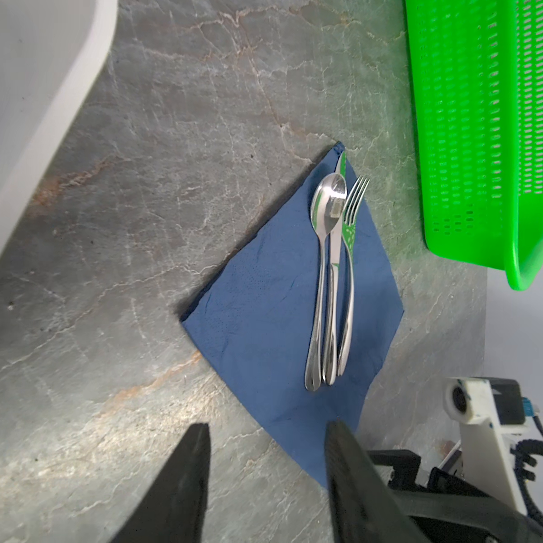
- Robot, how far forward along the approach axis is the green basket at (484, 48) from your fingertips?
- 261 mm
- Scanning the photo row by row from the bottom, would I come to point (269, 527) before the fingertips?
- yes
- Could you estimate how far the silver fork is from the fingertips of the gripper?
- 223 mm
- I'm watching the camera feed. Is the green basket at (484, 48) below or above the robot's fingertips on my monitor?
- above
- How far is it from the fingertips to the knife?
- 181 mm
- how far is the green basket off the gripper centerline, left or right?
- right: 203 mm
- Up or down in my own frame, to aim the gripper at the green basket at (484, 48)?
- up
